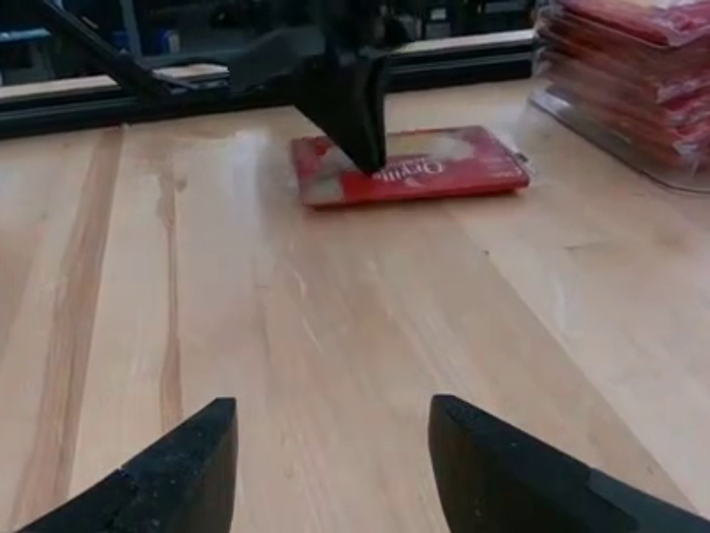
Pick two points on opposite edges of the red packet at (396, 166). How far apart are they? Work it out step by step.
Real size ≈ 15.8 cm
Edges: (297, 173), (516, 159)
Apparent size = √((516 - 297)² + (173 - 159)²) = 219 px
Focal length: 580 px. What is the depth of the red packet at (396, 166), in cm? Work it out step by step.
Depth = focal length × real size / apparent size = 580 × 15.8 / 219 = 41.8 cm
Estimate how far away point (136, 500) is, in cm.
6.6
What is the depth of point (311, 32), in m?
0.326
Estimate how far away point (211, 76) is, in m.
0.597
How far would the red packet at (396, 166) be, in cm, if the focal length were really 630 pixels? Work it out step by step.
Depth = focal length × real size / apparent size = 630 × 15.8 / 219 = 45.5 cm
